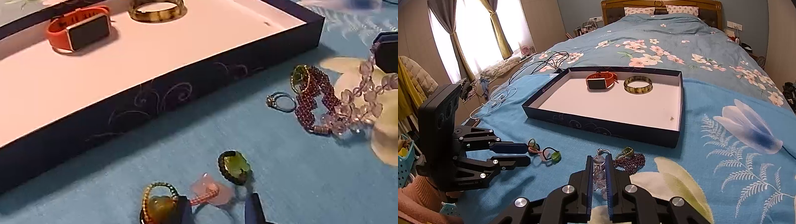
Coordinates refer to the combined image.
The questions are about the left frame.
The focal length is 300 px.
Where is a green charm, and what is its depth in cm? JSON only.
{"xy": [235, 165], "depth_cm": 16.2}
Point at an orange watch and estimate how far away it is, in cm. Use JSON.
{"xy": [78, 32], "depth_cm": 23.6}
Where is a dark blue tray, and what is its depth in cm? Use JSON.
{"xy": [145, 96], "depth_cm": 17.5}
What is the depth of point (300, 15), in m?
0.270
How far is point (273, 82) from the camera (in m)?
0.226
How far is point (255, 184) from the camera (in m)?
0.161
